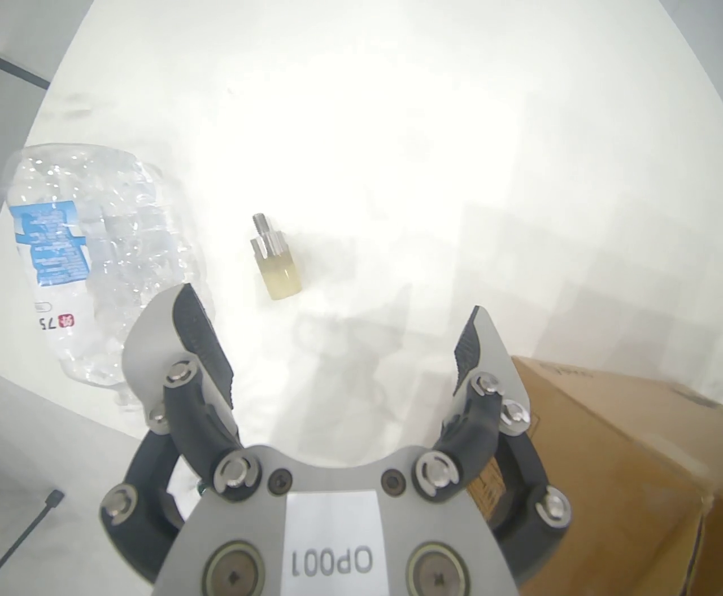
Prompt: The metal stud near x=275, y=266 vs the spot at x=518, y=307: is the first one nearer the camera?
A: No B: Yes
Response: B

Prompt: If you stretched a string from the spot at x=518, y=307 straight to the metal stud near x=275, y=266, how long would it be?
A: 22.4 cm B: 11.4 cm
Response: A

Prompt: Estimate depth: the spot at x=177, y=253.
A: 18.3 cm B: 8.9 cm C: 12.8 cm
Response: A

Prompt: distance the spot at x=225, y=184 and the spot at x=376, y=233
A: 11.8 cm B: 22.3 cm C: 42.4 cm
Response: A

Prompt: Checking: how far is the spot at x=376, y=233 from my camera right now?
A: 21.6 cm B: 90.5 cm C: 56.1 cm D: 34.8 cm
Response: A

